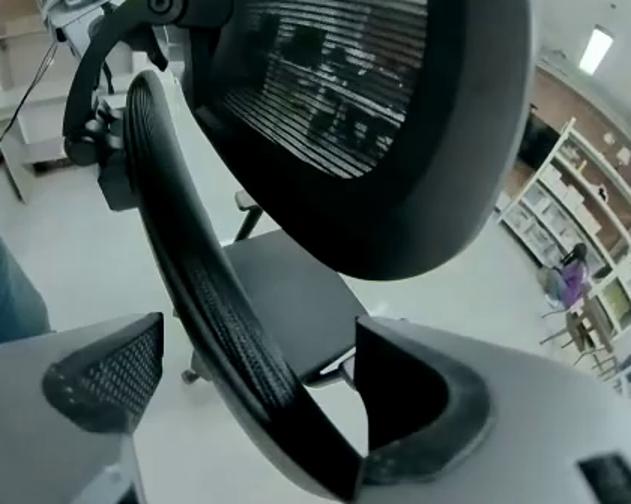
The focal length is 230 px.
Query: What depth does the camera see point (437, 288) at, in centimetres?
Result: Depth: 189.9 centimetres.
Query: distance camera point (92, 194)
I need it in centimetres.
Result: It's 103.4 centimetres away.
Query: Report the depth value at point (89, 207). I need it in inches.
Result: That's 38.6 inches.
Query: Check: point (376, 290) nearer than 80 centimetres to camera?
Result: no
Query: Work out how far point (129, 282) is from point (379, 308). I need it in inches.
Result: Somewhere around 58.7 inches.
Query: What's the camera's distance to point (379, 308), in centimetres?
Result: Close to 154.2 centimetres.
